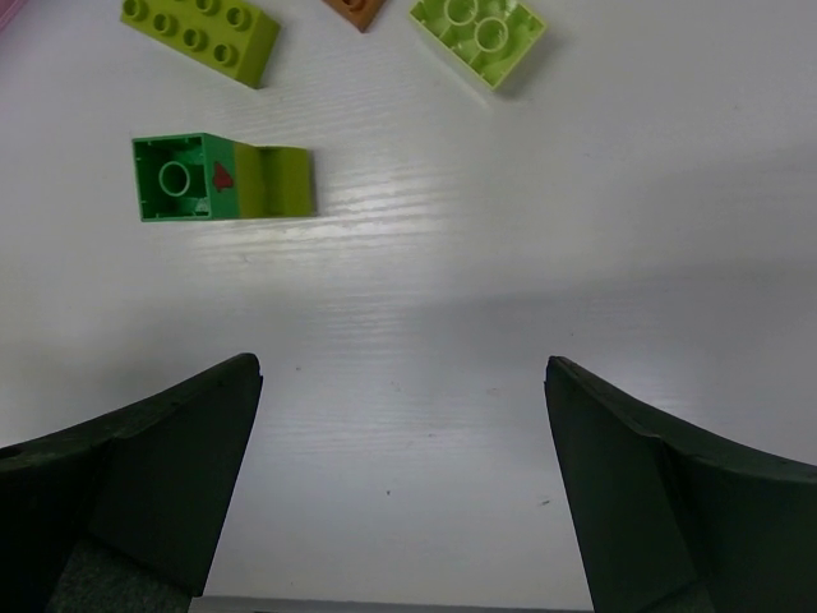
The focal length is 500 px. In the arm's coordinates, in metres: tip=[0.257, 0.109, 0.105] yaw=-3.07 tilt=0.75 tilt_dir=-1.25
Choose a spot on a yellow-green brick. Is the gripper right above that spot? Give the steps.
Yellow-green brick: at (227, 35)
Going straight down, the gripper lands at: (452, 314)
Gap right in the image ≈ -0.096 m
Gap up in the image ≈ 0.125 m
Image right, in the arm's axes = (cos(yaw), sin(yaw)) = (cos(-3.07), sin(-3.07)) = (-0.997, -0.072)
Image up, in the arm's axes = (-sin(yaw), cos(yaw)) = (0.072, -0.997)
Move = gap right · image right + gap up · image up = -0.096 · (-0.997, -0.072) + 0.125 · (0.072, -0.997) = (0.105, -0.118) m
New position = tip + move = (0.257, 0.109) + (0.105, -0.118) = (0.362, -0.009) m
Distance to move = √(0.105² + (-0.118)²) = 0.158 m
Lined up (within 0.02 m)? 0.158 ≥ 0.02, so no
